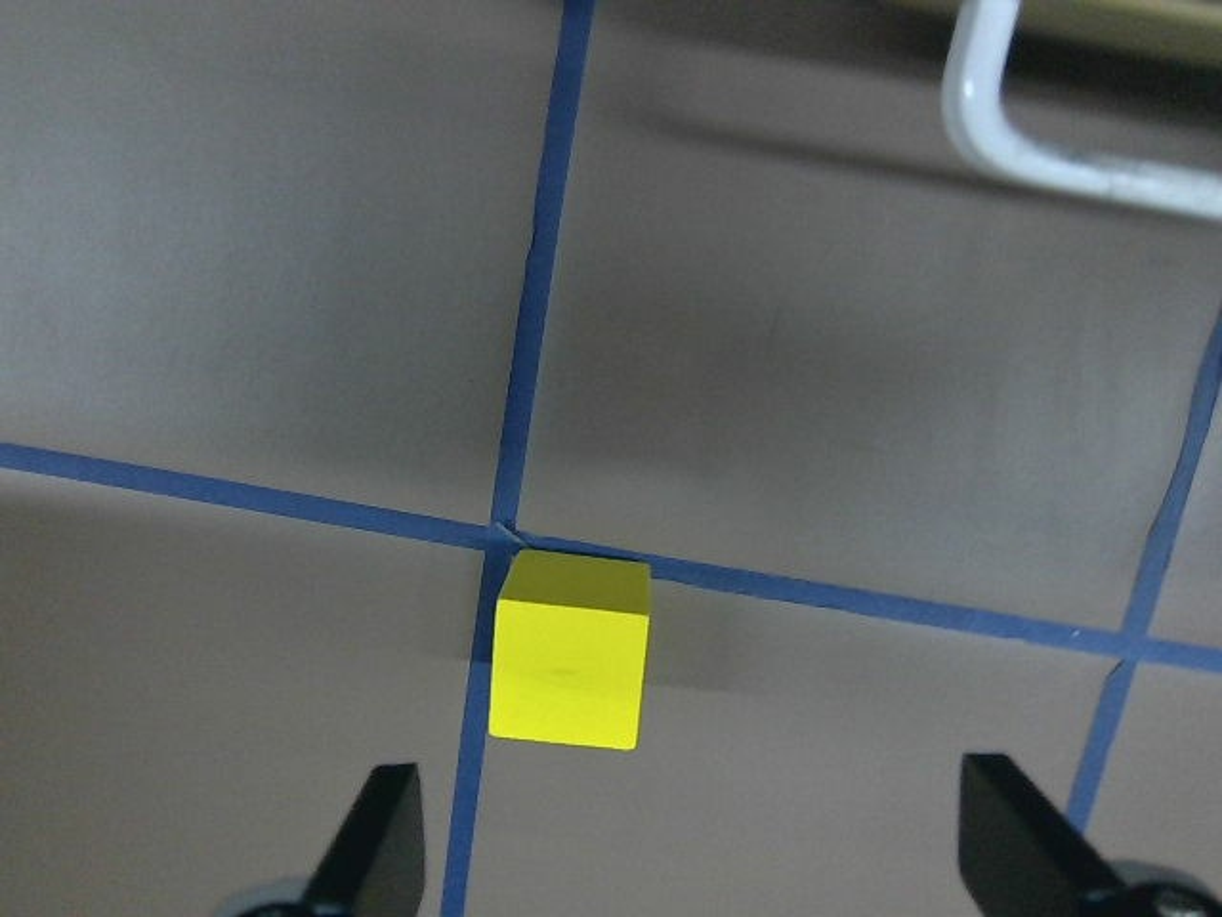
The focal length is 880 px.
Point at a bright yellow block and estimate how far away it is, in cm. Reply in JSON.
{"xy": [566, 660], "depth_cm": 29.4}
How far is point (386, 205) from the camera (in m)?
0.297
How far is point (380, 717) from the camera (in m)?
0.338
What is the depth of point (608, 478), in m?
0.313
